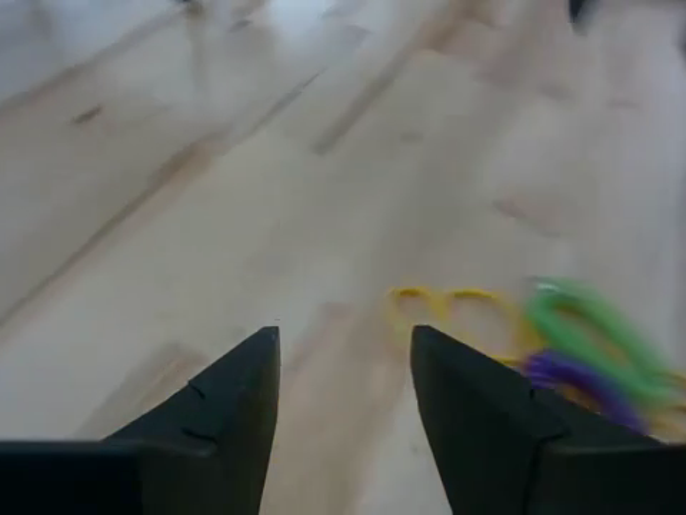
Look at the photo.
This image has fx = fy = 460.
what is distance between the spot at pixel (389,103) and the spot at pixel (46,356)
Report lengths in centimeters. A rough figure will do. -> 23 cm
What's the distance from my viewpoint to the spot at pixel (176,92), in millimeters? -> 271 mm
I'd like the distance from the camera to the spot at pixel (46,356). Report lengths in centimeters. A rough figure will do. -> 15 cm
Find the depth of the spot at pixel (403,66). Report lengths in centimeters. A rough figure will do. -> 32 cm
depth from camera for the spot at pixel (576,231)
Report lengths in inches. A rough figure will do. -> 9 in
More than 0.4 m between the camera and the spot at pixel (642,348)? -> no
